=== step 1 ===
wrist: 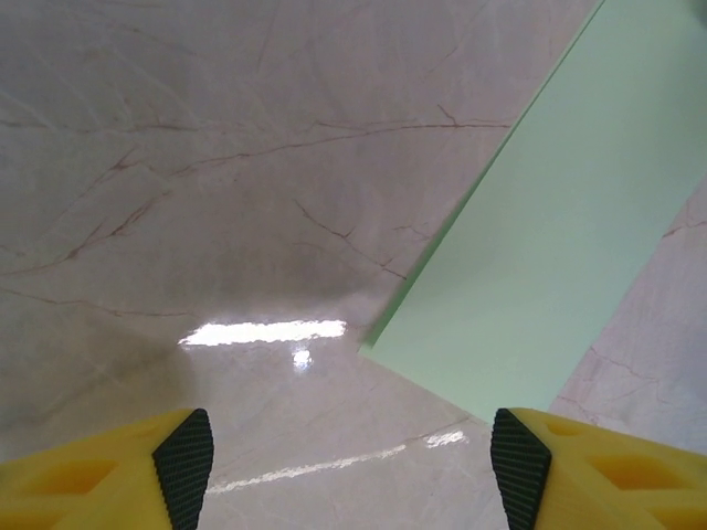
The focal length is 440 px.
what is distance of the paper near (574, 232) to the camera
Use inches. 5.7 inches
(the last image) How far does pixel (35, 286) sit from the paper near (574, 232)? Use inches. 5.9 inches
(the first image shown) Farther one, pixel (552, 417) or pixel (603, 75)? pixel (603, 75)
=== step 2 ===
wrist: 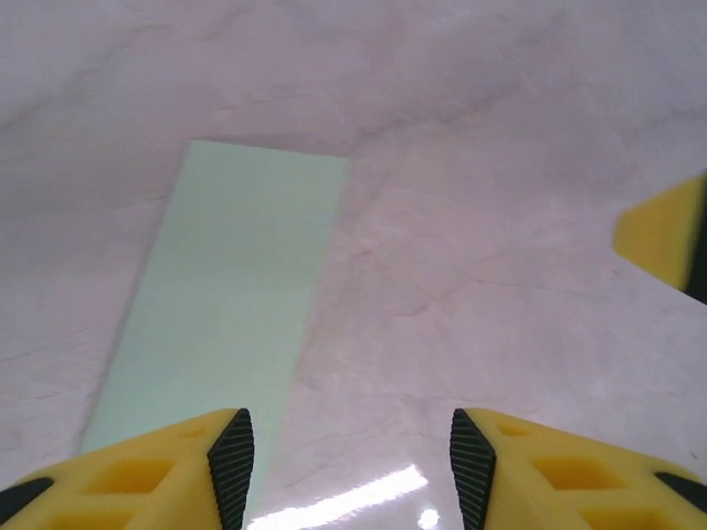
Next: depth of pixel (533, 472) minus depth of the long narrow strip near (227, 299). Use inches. -7.2 inches
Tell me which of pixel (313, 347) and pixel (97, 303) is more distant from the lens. pixel (313, 347)
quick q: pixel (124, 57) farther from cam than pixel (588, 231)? no
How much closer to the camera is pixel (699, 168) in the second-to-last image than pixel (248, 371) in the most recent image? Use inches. 3.1 inches
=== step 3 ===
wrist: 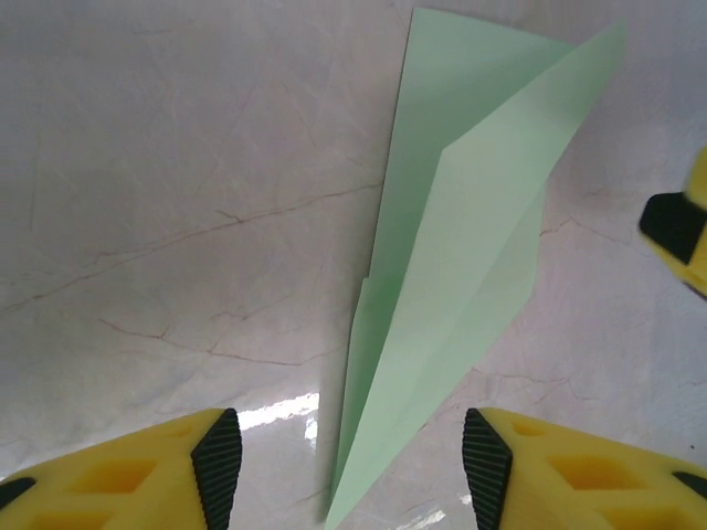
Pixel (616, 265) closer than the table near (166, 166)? no
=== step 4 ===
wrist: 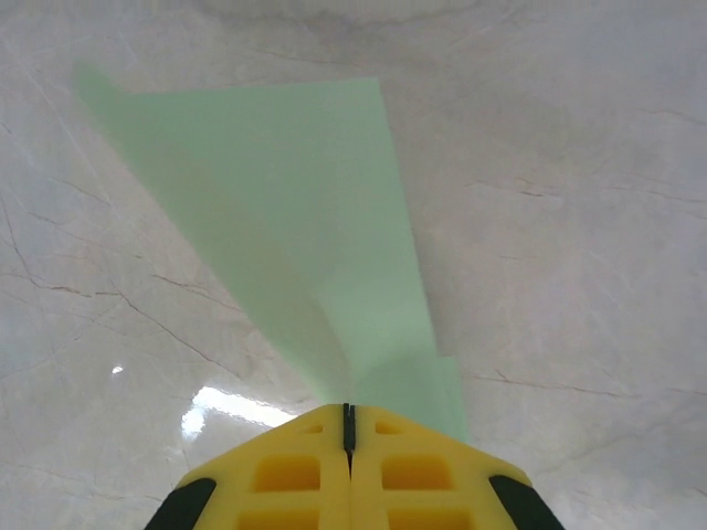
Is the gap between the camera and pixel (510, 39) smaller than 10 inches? yes
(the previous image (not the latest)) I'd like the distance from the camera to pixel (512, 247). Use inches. 7.7 inches
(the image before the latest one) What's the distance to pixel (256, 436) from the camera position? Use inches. 5.5 inches
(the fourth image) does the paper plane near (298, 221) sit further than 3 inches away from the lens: yes
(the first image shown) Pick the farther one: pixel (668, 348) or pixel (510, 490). pixel (668, 348)
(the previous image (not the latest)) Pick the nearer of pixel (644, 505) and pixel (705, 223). pixel (644, 505)
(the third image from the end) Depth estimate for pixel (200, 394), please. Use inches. 9.3 inches
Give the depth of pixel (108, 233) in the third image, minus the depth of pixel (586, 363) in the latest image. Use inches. -3.0 inches
